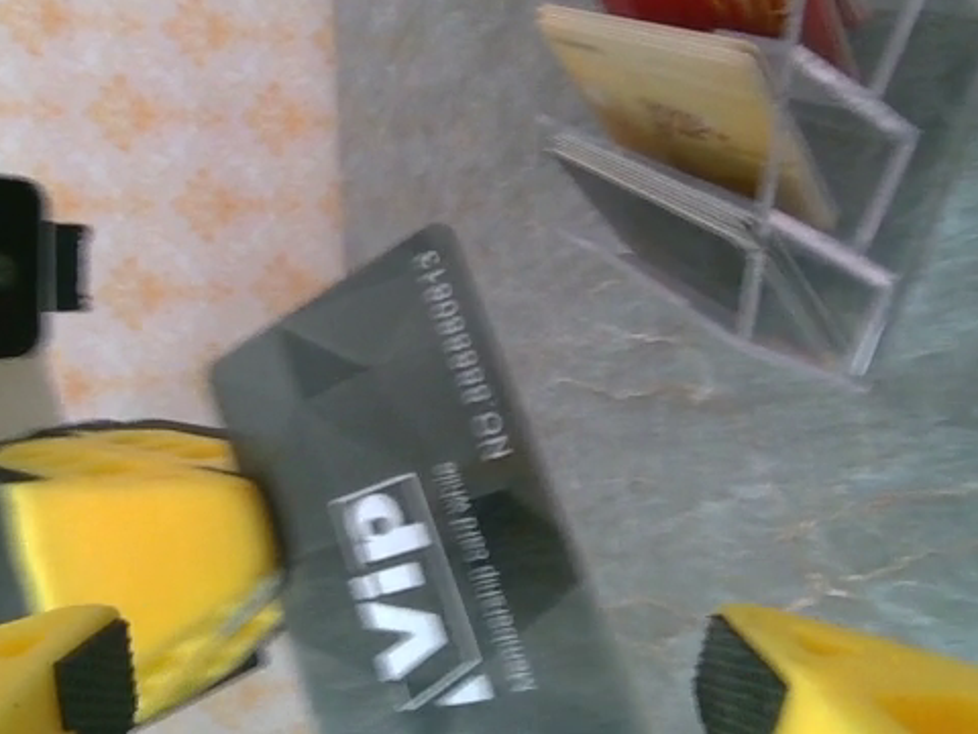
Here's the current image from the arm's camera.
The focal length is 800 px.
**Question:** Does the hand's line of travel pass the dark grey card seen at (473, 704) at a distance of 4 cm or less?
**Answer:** Yep

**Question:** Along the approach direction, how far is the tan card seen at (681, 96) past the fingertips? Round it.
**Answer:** 13 cm

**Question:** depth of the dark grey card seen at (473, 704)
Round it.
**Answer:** 11 cm

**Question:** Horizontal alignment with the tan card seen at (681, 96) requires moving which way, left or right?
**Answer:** Right

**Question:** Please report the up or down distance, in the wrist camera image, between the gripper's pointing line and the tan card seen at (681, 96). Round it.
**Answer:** 4 cm up

